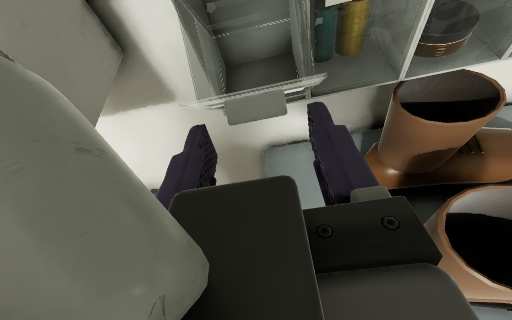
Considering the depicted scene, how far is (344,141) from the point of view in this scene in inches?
4.30

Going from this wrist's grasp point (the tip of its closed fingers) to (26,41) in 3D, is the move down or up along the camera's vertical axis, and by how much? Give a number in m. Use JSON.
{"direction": "up", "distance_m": 0.075}

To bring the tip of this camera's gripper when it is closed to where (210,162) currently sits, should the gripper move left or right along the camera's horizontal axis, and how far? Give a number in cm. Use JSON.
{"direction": "left", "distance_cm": 3.1}

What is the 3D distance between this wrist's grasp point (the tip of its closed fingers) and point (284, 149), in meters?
0.330

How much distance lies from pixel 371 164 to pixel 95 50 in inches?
15.14

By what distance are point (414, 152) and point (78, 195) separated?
33.4 cm

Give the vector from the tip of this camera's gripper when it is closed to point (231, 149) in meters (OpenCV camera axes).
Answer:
(-0.055, -0.004, 0.352)

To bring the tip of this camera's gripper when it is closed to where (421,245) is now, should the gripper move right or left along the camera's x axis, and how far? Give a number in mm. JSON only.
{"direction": "right", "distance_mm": 39}

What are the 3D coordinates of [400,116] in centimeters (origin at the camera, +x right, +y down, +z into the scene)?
(15.7, -4.7, 25.7)

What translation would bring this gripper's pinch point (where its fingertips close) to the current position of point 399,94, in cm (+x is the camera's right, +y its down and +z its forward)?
(16.8, -5.9, 12.4)

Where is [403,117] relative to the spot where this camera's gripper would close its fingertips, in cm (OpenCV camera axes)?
(15.6, -2.7, 9.7)

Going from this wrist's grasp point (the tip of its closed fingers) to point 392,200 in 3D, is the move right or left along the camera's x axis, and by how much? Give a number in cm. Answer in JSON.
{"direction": "right", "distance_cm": 3.8}

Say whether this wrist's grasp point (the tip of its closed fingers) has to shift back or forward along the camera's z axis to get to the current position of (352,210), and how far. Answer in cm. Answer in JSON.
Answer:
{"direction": "back", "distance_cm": 8.7}

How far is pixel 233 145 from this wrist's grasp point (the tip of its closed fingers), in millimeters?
345

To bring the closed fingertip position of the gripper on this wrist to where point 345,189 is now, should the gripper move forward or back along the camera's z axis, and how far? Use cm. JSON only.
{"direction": "back", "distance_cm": 6.8}

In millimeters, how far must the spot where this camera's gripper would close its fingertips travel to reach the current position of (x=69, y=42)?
215

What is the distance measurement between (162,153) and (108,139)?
3.96 inches

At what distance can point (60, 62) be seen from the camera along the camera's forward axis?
213mm

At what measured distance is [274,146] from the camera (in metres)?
0.512

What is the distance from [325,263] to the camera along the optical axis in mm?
60
